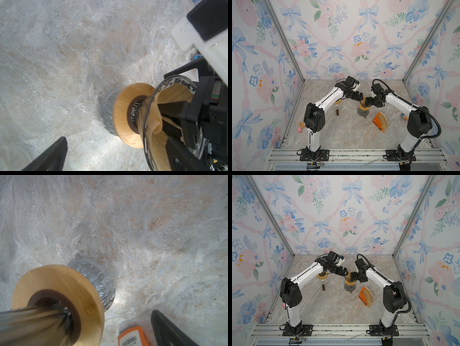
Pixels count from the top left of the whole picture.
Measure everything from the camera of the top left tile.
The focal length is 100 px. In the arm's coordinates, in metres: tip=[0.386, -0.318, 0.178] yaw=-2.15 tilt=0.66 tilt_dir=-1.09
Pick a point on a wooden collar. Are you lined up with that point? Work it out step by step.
Wooden collar: at (124, 116)
Going straight down, the gripper lands at: (92, 112)
Gap right in the image ≈ 0.034 m
Gap up in the image ≈ 0.009 m, ignoring height (the point only appears below the landing spot because of the viewpoint)
Image right, in the arm's axes = (cos(yaw), sin(yaw)) = (cos(-2.15), sin(-2.15)) = (-0.547, -0.837)
Image up, in the arm's axes = (-sin(yaw), cos(yaw)) = (0.837, -0.547)
Move = gap right × image right + gap up × image up = 0.034 × (-0.547, -0.837) + 0.009 × (0.837, -0.547) = (-0.011, -0.033) m
New position = tip + move = (0.386, -0.318) + (-0.011, -0.033) = (0.375, -0.351) m
Length of the move = √((-0.011)² + (-0.033)²) = 0.035 m
Lined up (within 0.02 m)? 0.035 ≥ 0.02, so no
